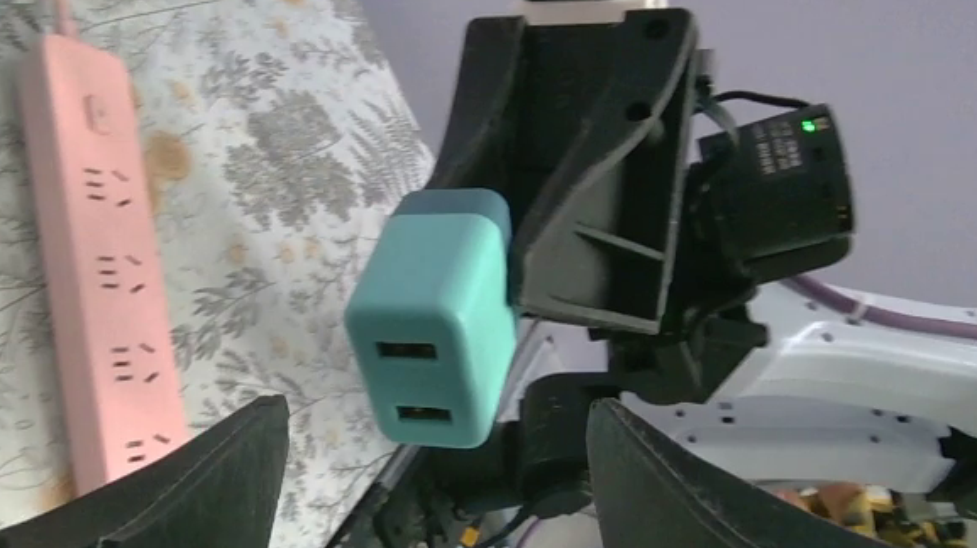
Q: With sorted(objs, key=lambda o: o.x), would the pink power strip appear after or before a detection at the image's centre column?
Options: after | before
A: before
Q: Should the camera pan left to bring the pink power strip to the centre of the shot?
Options: yes | no
A: yes
